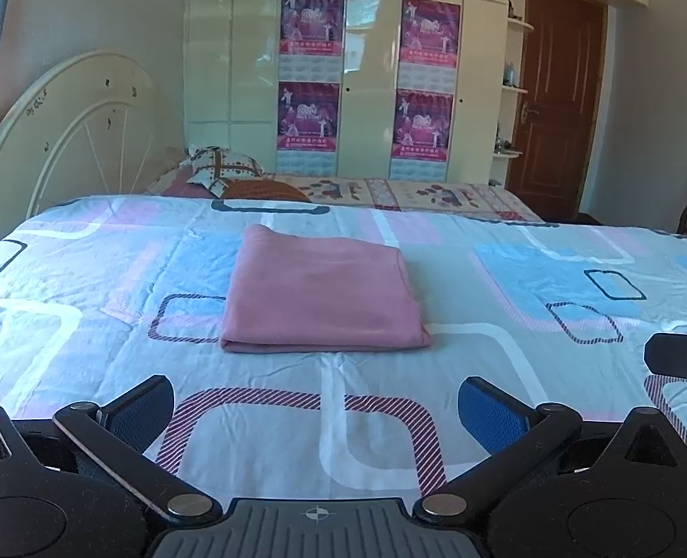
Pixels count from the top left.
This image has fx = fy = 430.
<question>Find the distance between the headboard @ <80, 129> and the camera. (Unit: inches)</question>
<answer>47.1in</answer>
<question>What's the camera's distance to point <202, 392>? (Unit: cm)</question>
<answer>41.1cm</answer>
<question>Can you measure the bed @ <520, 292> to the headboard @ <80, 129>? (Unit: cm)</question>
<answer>137.8cm</answer>
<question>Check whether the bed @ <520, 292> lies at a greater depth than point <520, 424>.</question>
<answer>Yes</answer>
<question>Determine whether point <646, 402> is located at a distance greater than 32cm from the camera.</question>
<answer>Yes</answer>
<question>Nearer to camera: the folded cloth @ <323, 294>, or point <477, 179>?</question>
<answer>The folded cloth @ <323, 294></answer>
